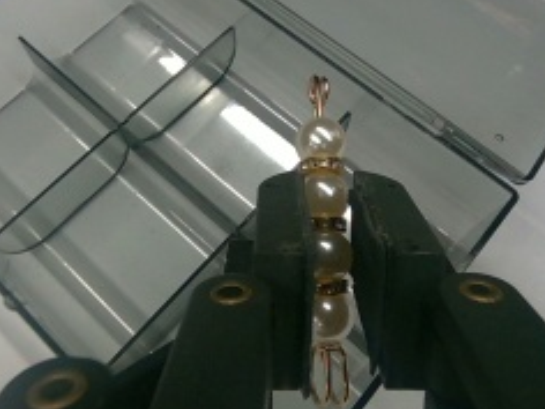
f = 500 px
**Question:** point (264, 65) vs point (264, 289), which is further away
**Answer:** Point (264, 65)

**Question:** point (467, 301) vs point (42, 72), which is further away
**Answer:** Point (42, 72)

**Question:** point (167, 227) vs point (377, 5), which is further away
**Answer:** Point (377, 5)

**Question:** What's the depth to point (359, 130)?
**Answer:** 19.7 cm

